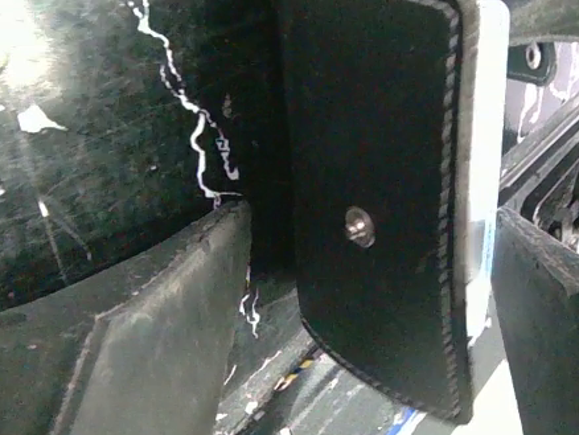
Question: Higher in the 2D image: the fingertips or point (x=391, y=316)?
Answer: the fingertips

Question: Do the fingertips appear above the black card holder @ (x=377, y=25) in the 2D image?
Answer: no

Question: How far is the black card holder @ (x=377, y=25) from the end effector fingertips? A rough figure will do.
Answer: 2 inches

